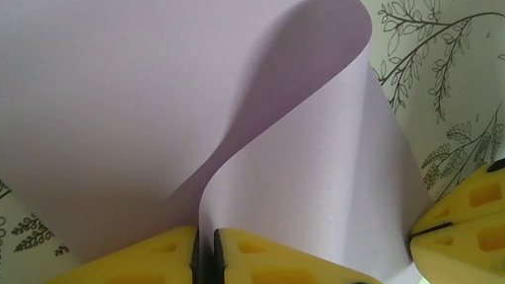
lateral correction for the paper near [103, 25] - Left
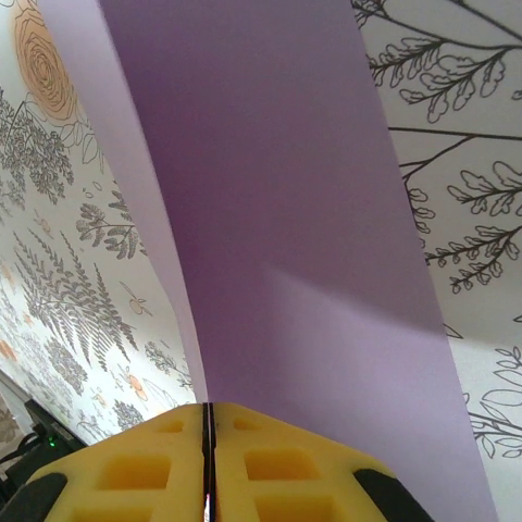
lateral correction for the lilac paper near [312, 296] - Right
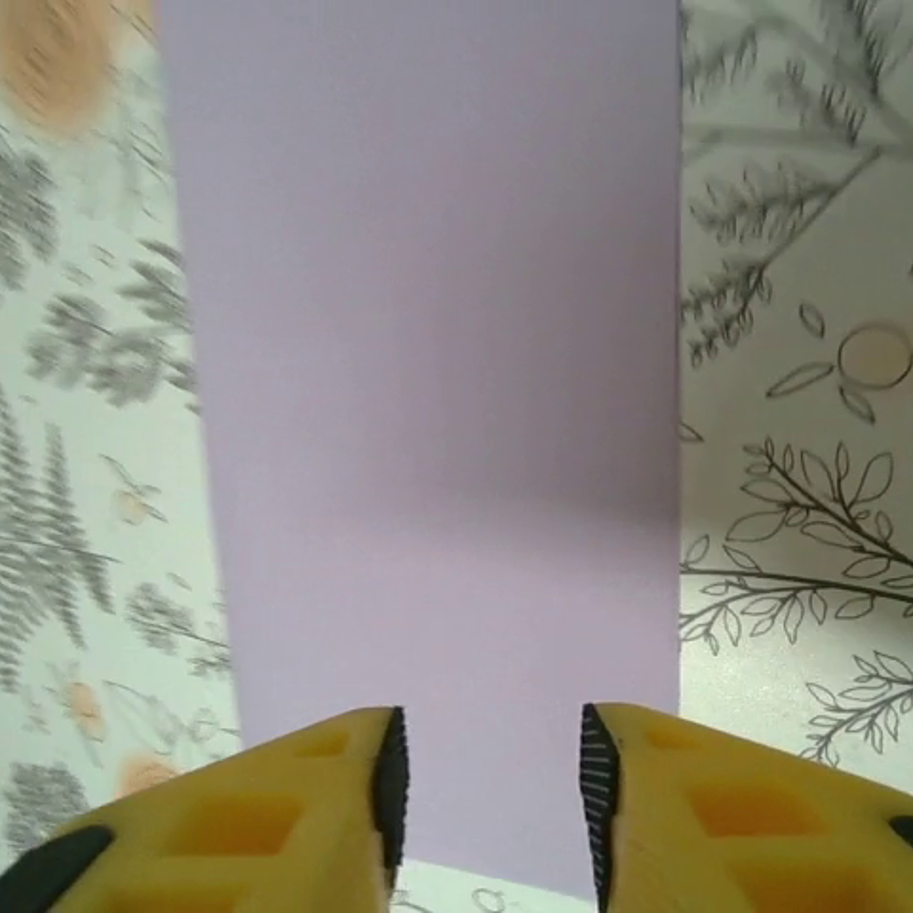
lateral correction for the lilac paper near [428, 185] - Left
